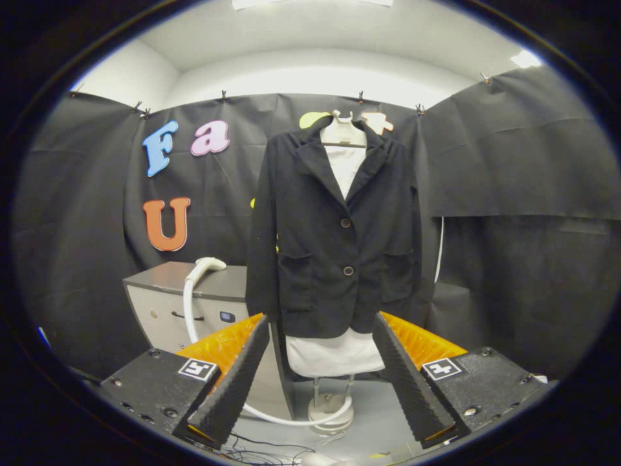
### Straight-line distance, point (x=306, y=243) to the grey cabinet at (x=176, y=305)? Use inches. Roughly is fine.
16

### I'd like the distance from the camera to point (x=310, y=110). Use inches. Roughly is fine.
35

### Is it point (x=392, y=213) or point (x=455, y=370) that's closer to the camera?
point (x=455, y=370)

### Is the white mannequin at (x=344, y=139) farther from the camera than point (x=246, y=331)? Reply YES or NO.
YES

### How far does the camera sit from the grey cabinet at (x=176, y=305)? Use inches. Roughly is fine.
18

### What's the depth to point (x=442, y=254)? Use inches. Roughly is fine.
38

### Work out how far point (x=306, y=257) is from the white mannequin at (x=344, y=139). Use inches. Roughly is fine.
14

